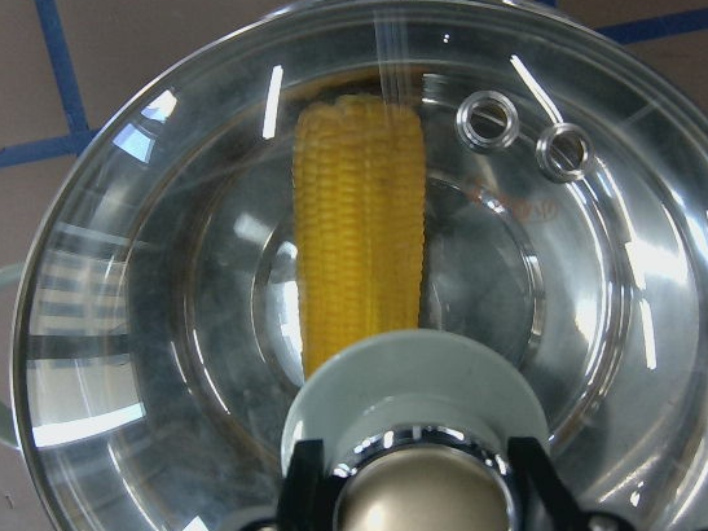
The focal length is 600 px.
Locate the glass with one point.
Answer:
(601,302)

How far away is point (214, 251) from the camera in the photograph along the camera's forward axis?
0.792ft

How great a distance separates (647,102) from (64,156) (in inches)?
10.76

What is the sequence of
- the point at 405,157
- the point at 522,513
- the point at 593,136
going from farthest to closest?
the point at 405,157
the point at 593,136
the point at 522,513

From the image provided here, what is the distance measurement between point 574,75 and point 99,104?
0.766ft

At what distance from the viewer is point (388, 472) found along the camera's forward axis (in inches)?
5.06

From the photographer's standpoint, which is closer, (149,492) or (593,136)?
(593,136)

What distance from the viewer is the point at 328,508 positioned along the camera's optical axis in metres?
0.131

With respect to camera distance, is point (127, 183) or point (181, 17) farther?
point (181, 17)

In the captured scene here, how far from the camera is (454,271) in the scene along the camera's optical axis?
10.94 inches

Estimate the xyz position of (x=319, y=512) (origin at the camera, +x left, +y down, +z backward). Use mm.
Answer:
(7, 53, -130)

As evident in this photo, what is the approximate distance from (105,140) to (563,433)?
212 mm

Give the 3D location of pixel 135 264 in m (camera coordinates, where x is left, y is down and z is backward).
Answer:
(0.075, 0.000, -0.207)

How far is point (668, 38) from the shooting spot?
0.919 ft

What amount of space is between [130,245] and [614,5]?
243mm

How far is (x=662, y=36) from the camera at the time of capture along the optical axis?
280mm

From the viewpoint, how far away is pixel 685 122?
0.542ft

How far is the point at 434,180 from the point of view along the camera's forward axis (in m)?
0.261

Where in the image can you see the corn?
(356, 238)
